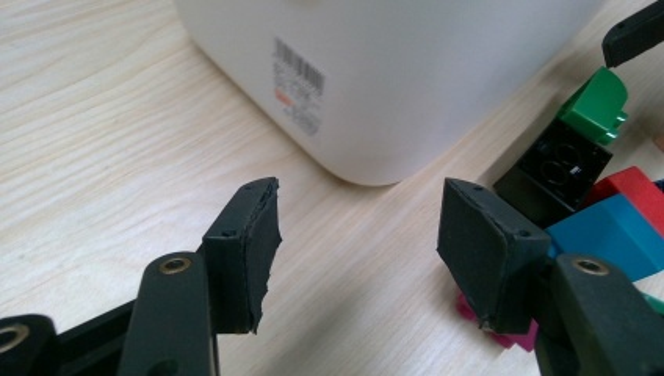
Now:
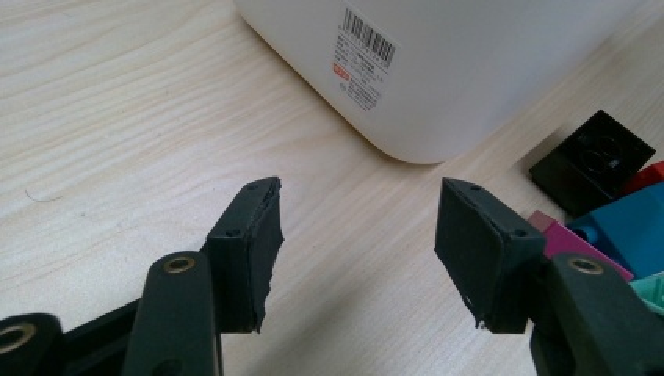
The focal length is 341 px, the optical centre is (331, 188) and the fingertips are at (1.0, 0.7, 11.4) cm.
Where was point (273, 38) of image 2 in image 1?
[222, 62]
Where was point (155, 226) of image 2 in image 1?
[99, 264]
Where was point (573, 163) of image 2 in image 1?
[533, 177]
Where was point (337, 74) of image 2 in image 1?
[280, 100]
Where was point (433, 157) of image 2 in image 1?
[387, 178]
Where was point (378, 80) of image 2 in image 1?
[315, 107]
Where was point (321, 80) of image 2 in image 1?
[269, 104]
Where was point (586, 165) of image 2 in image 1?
[547, 177]
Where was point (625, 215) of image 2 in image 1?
[583, 229]
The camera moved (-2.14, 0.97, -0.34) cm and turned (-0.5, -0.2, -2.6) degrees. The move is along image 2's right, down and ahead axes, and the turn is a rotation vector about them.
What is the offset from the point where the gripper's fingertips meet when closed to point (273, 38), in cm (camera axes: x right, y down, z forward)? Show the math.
Same point in image 1: (222, 62)
Lens distortion: small
With the camera's turn undone = (222, 62) rotated by (0.5, 0.2, 2.6) degrees = (229, 54)
Shift in x = 229 - 273 = -44 px
Pixels from centre = 229 - 331 = -102 px
Depth = (focal length * move right - pixels from centre * move ahead) / shift = (341 * (-2.14) - (-102) * (-0.34)) / (-44) = (-729.74 - 34.68) / (-44) = -764.42 / (-44) = 17.4 cm
Right of the camera = (x - centre x) * depth / focal length = (273 - 331) * 17.4 / 341 = -3.0 cm
Down from the camera = (y - centre y) * depth / focal length = (38 - 188) * 17.4 / 341 = -7.7 cm
From the fingertips = (right, down, depth) - fingertips = (-3.0, -7.7, 17.4) - (1.0, 0.7, 11.4) = (-4.0, -8.4, 6.0) cm
Would closing now pinch that exact spot? no
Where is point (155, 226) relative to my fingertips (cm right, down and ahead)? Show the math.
Same point in image 1: (99, 264)
Lens distortion: small
With the camera's turn undone = (99, 264) rotated by (0.5, 0.2, 2.6) degrees = (98, 250)
Shift in x = 98 - 155 = -57 px
Pixels from centre = 98 - 331 = -233 px
Depth = (focal length * move right - pixels from centre * move ahead) / shift = (341 * (-2.14) - (-233) * (-0.34)) / (-57) = (-729.74 - 79.22) / (-57) = -808.96 / (-57) = 14.2 cm
Right of the camera = (x - centre x) * depth / focal length = (155 - 331) * 14.2 / 341 = -7.3 cm
Down from the camera = (y - centre y) * depth / focal length = (226 - 188) * 14.2 / 341 = 1.6 cm
From the fingertips = (right, down, depth) - fingertips = (-7.3, 1.6, 14.2) - (1.0, 0.7, 11.4) = (-8.3, 0.9, 2.8) cm
Would closing now pinch that exact spot? no
